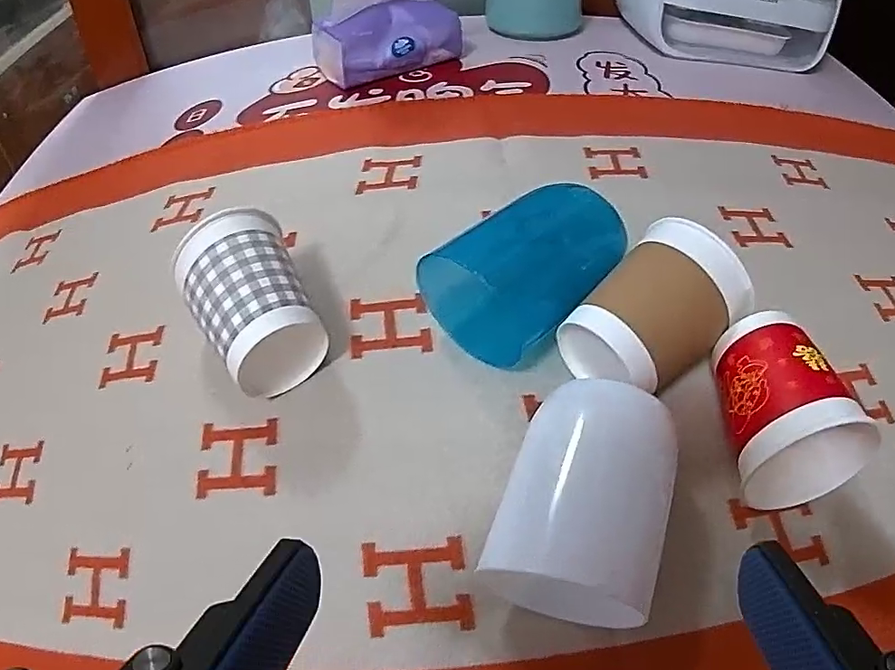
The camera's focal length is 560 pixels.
Adding atmospheric haze in post, where far objects fade toward gray, which of the grey checked cup at (245, 304) or the purple tissue pack would keep more of its original color? -> The grey checked cup
To tow the brown-sleeved cup at (671, 304) closer to the centre of the photo, which side of it should the rope be tied to, left or right? -> Left
Which is horizontally closer to the image's left edge, the purple tissue pack or the brown-sleeved cup at (671, 304)? -> The purple tissue pack
Scanning this photo from bottom to top, which of the brown-sleeved cup at (671, 304) or the purple tissue pack do you reach last? -> The purple tissue pack
If they were exactly equal in size, which would fill less of the frame: the purple tissue pack or the blue cup at (517, 290)? -> The purple tissue pack
To put the orange-and-beige cloth at (73, 471) at the image centre by turning the camera, should the camera turn right or left? -> Left
